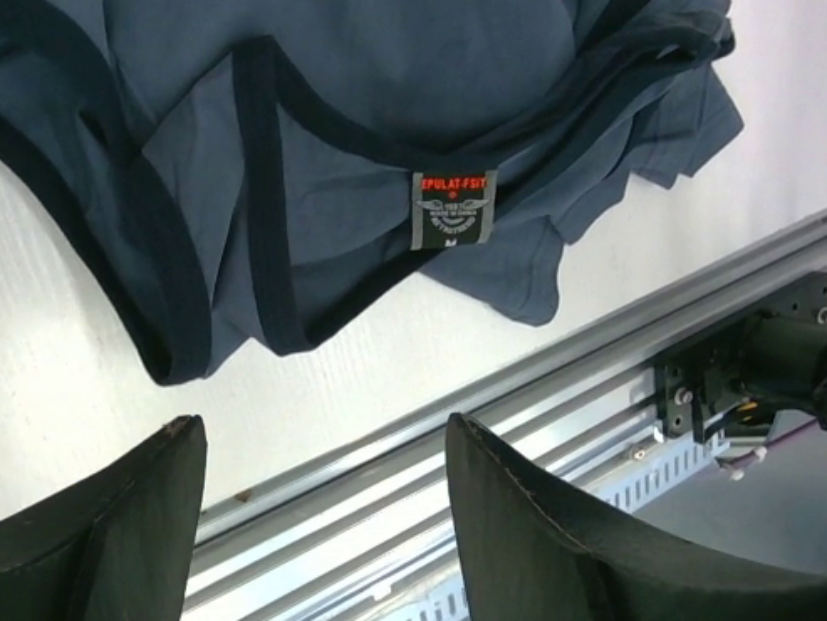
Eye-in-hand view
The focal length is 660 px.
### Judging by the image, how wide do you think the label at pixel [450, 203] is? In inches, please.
1.6

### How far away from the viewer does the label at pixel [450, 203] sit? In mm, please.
316

